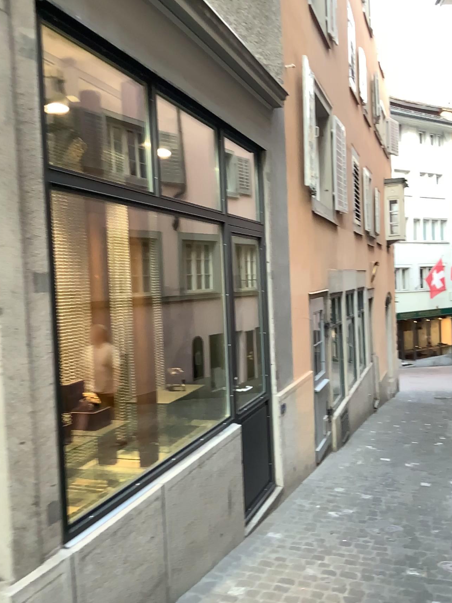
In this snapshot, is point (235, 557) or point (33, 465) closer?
point (33, 465)

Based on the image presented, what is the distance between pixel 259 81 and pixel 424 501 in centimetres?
388

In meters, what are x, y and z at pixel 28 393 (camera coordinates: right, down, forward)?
(-0.75, 0.35, 2.11)

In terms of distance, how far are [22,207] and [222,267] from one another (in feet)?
7.24

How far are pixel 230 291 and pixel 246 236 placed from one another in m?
0.49

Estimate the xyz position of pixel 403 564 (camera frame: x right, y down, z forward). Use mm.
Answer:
(1157, 1713, 3643)

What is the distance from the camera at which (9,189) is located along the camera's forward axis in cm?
204

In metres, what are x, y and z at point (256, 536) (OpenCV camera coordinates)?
(0.23, 1.73, 4.13)

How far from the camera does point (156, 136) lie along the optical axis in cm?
318

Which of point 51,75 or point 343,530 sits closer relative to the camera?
point 51,75

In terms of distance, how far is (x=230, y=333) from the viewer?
4.24m

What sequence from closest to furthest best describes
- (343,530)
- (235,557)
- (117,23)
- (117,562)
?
(117,562), (117,23), (235,557), (343,530)

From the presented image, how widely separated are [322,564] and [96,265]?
2414mm

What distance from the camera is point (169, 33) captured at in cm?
334

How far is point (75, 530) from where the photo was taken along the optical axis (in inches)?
94.2

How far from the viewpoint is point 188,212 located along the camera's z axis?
346cm

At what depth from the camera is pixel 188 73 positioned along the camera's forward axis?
11.8 feet

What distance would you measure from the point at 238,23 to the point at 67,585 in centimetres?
403

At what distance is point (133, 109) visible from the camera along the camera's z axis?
3.04m

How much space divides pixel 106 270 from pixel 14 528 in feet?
6.41

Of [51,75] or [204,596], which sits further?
[204,596]

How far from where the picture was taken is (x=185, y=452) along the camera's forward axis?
341 cm

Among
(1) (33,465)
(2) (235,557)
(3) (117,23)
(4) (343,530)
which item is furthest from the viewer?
(4) (343,530)
